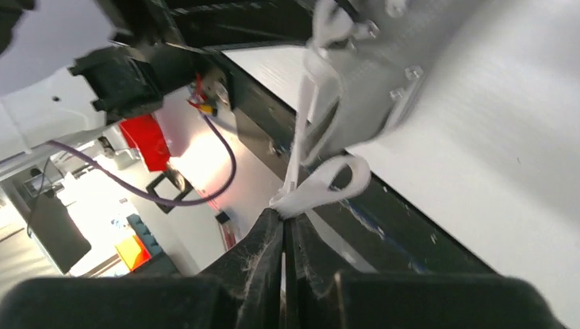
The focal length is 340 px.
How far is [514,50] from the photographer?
169mm

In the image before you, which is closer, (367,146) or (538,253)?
(538,253)

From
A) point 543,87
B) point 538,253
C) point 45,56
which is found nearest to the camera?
point 543,87

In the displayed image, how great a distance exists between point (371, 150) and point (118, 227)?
3.11m

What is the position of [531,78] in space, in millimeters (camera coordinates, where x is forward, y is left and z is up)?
(170, -121, 43)

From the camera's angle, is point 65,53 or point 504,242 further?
point 65,53

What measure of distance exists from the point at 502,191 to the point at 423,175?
0.06m

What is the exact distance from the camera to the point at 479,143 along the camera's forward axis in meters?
0.21

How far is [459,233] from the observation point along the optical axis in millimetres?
265

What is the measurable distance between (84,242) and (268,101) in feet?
3.13

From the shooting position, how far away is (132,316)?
1.20 inches

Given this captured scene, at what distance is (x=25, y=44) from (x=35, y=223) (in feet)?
1.66

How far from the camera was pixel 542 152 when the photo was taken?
18.4 cm

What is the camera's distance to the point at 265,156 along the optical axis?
47.6 cm

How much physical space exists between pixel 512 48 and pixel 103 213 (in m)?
3.27

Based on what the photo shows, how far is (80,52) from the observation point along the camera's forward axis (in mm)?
660

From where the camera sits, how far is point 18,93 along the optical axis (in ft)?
1.19

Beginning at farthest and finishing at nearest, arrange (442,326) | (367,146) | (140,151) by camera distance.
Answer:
1. (140,151)
2. (367,146)
3. (442,326)

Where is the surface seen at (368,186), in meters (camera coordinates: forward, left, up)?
(0.329, -0.076, -0.021)

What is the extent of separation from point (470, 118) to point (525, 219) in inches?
2.93

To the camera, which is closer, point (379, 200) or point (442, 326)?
point (442, 326)

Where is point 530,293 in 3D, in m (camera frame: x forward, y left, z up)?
(0.032, -0.023, -0.012)

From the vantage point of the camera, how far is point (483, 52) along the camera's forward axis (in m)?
0.18
